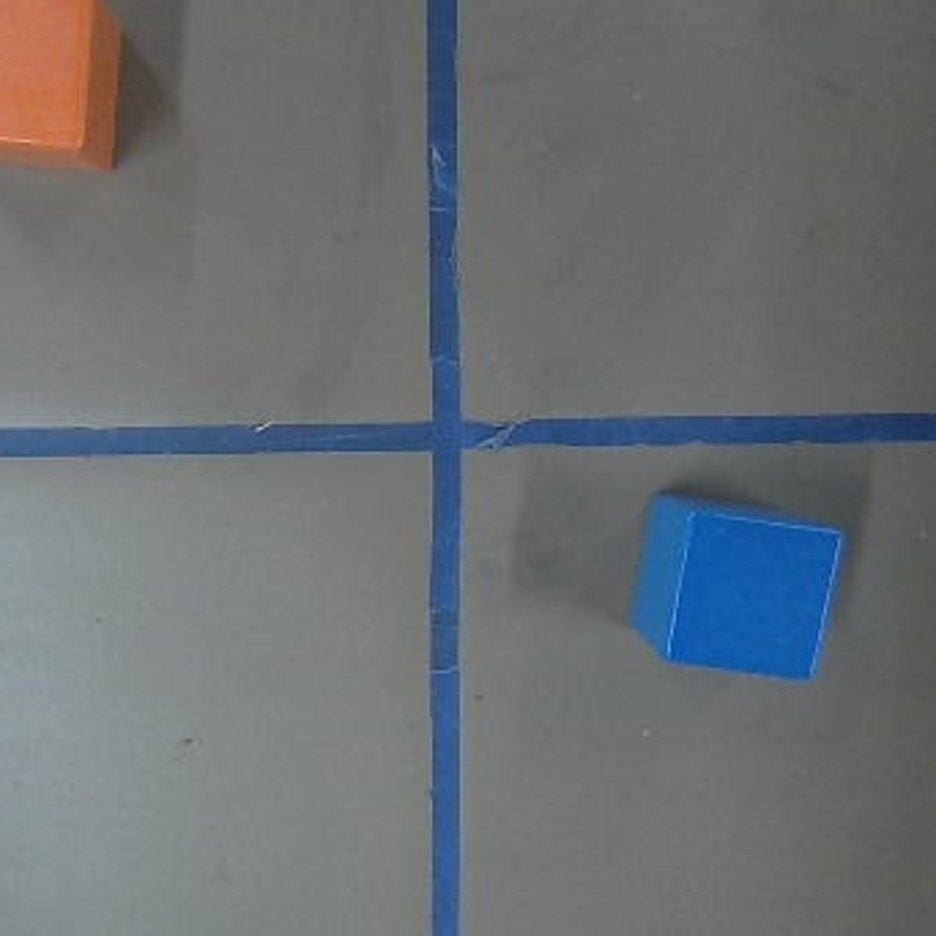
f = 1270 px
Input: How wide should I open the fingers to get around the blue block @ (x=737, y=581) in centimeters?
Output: I'd say 6 centimeters.
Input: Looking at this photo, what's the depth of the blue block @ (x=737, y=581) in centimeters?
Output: The blue block @ (x=737, y=581) sits about 39 centimeters away.
